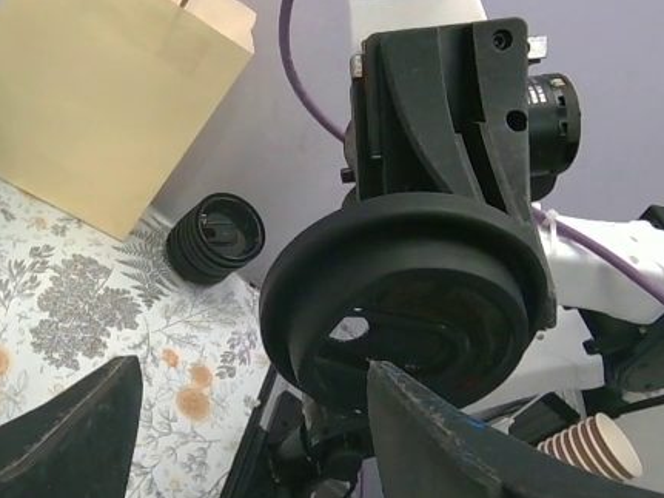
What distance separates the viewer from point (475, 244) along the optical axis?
172 mm

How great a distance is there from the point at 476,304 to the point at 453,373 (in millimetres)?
30

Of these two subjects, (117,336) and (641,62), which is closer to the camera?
(117,336)

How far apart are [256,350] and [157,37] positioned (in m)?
0.370

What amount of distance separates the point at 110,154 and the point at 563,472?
0.610 m

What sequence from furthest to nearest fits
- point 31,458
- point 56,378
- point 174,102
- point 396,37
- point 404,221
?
point 174,102
point 56,378
point 396,37
point 404,221
point 31,458

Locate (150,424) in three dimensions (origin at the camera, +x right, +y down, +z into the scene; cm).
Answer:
(-17.3, 16.8, 55.2)

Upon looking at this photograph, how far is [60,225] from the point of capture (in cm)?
64.3

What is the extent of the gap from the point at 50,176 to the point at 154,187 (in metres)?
0.114

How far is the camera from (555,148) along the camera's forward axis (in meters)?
0.344

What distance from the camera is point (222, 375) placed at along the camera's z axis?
2.172 ft

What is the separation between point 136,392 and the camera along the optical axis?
13.9 cm

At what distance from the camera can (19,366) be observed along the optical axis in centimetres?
49.7

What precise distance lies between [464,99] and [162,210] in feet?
2.023

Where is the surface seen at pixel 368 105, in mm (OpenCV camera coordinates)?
(14, -58, 253)

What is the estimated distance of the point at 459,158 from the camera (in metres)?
0.227

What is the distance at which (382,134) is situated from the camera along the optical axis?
9.80 inches

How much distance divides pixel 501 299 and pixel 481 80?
104 mm

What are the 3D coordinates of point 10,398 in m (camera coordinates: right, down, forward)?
(-0.271, 0.125, 0.472)

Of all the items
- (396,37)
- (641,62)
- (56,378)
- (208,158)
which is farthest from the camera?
(208,158)

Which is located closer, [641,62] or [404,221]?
[404,221]

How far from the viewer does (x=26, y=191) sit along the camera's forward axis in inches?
25.14
